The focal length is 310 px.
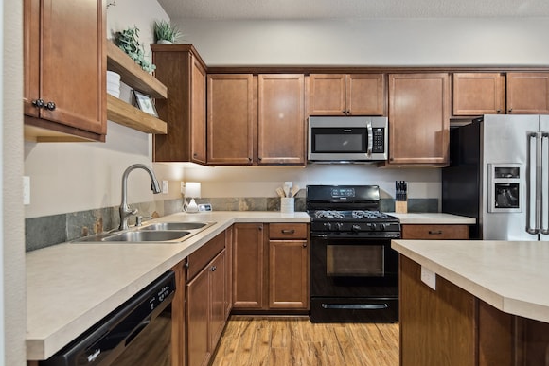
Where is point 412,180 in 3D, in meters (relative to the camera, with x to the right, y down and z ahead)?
(1.49, -0.03, 3.33)

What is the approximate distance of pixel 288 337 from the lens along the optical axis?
2.45 meters

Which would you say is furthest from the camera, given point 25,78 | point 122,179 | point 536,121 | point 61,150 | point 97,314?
point 536,121

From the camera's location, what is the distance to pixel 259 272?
2.79 m

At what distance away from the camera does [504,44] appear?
2953mm

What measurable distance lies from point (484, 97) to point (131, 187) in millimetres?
3208

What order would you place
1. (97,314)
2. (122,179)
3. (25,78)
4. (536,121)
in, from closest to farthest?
(97,314) < (25,78) < (122,179) < (536,121)

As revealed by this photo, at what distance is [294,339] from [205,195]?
5.58 feet

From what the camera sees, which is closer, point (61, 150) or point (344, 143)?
point (61, 150)

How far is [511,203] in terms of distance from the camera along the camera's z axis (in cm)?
257

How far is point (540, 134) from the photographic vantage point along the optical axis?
8.34 ft

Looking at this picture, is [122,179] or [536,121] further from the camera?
[536,121]

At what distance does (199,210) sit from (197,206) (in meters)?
0.08

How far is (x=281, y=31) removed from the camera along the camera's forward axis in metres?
3.04

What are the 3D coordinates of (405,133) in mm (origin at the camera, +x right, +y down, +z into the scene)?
(1267, -474, 2983)

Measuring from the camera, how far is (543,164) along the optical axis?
2.54 metres

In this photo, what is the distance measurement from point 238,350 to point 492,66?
3.38 meters

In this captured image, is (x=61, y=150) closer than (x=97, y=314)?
No

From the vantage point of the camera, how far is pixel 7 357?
0.56m

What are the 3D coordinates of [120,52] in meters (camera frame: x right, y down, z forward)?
(-0.83, -0.70, 1.72)

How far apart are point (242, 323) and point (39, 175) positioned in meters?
1.93

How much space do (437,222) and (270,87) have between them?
1.98m

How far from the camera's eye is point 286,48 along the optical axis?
303 centimetres
